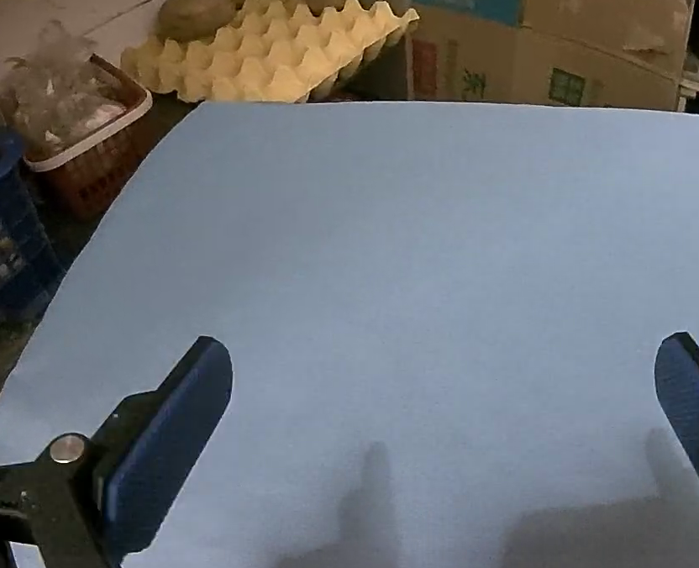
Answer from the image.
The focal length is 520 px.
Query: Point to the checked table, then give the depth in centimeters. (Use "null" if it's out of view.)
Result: null
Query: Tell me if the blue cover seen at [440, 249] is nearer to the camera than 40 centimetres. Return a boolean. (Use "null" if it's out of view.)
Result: true
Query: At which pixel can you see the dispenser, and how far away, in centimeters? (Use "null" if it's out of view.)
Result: null
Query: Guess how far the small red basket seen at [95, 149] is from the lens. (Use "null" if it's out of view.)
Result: Somewhere near 38 centimetres.
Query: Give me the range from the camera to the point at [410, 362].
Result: 22 centimetres or so.
